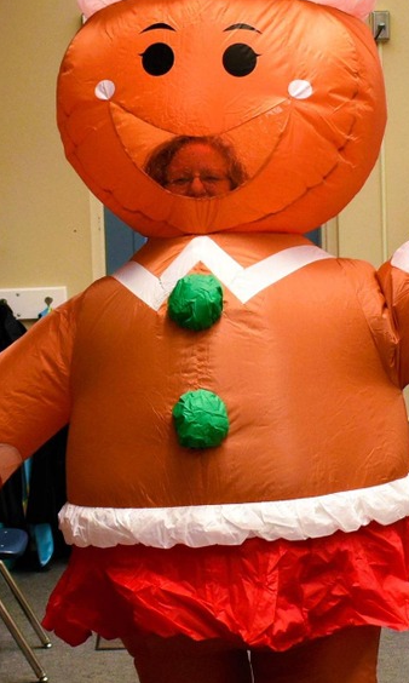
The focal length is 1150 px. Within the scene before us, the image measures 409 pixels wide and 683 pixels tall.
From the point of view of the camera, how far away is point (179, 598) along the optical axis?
70.7 inches

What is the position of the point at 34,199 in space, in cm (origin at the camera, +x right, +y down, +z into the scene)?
(-72, -60, 486)

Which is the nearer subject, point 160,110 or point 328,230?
point 160,110

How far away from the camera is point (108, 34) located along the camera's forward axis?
196 cm

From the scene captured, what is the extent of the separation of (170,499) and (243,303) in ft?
1.11

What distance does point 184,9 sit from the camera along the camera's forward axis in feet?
6.25

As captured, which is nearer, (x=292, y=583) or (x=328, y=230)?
(x=292, y=583)

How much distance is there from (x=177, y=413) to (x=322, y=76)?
60cm

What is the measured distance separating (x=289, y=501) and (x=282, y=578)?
0.12 metres

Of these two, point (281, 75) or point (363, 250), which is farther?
point (363, 250)

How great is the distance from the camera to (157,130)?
1893mm

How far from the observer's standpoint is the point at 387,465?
191cm

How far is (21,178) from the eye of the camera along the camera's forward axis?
484cm

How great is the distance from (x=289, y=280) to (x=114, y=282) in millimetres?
312

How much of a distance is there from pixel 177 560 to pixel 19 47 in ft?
11.3

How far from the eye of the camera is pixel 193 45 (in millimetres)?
1887

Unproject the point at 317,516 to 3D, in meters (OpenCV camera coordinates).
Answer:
(0.18, 0.27, 1.80)

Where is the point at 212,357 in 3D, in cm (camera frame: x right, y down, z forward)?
(1, 3, 185)

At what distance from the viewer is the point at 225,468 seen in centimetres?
181

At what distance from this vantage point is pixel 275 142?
1880 mm

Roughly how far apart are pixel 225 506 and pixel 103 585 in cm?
30
